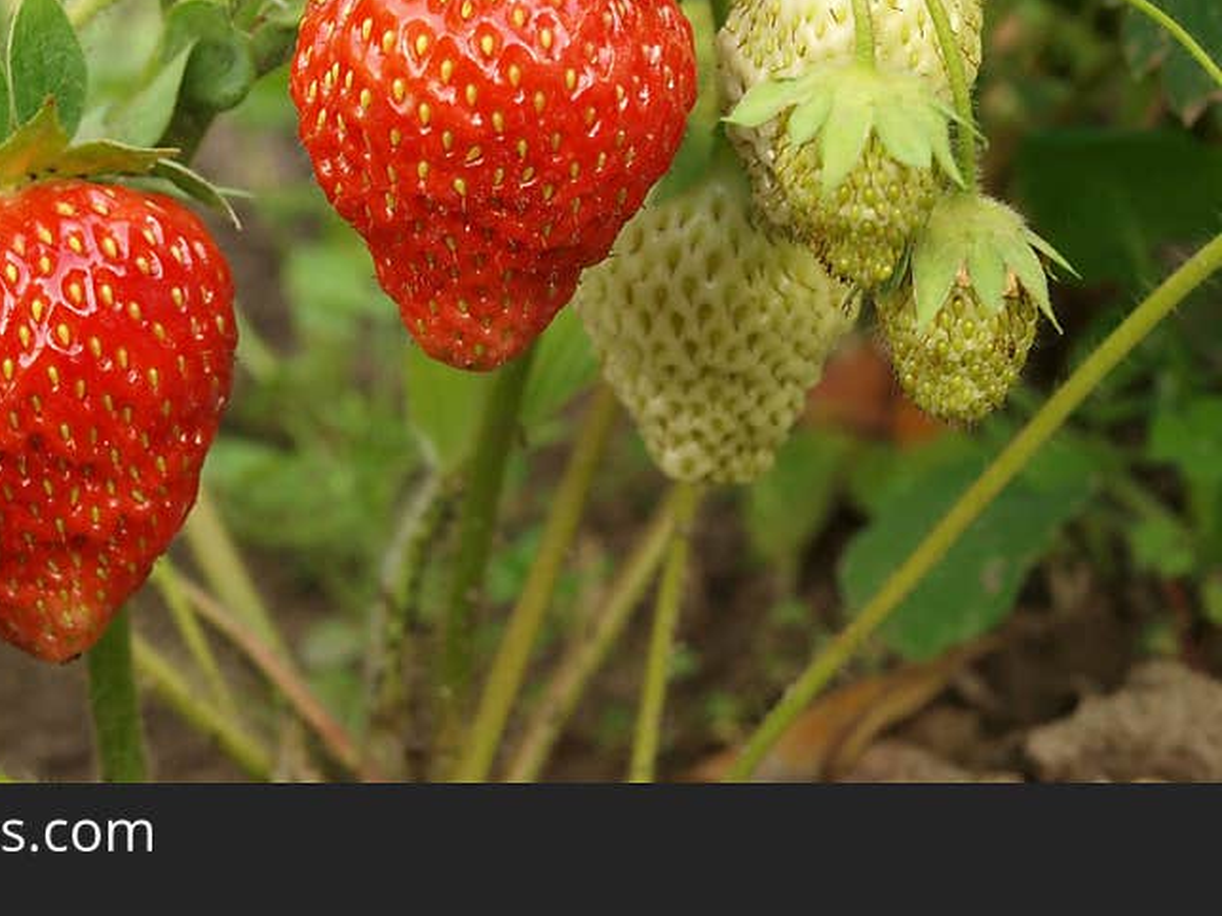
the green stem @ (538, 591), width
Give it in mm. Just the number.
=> 3
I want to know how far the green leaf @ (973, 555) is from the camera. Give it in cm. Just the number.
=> 32.8
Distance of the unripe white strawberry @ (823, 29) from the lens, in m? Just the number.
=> 0.240
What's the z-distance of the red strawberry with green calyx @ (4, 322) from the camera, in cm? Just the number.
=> 24.9
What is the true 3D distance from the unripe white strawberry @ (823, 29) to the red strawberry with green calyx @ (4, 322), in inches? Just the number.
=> 2.6
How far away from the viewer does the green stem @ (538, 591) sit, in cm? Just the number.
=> 31.1
